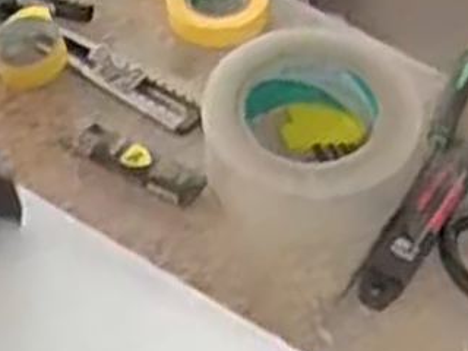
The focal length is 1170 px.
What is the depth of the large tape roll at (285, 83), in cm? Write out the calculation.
Edge pixels: (201, 113), (421, 113)
Real size parallel to the image plane ≈ 12.4 cm
Size in the image = 421 − 201 = 220 px
Distance = focal length × real size ÷ size in the image = 1170 × 12.4 ÷ 220 = 65.9 cm
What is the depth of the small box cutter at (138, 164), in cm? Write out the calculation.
Edge pixels: (77, 133), (201, 194)
Real size parallel to the image plane ≈ 8.0 cm
Size in the image = √((201 − 77)² + (194 − 133)²) = 138 px
Distance = focal length × real size ÷ size in the image = 1170 × 8.0 ÷ 138 = 67.8 cm
